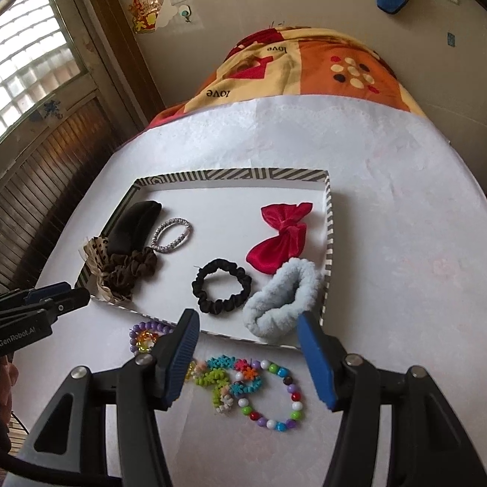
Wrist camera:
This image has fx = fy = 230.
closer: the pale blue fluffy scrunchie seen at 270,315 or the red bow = pale blue fluffy scrunchie
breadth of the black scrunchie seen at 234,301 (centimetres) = 5.8
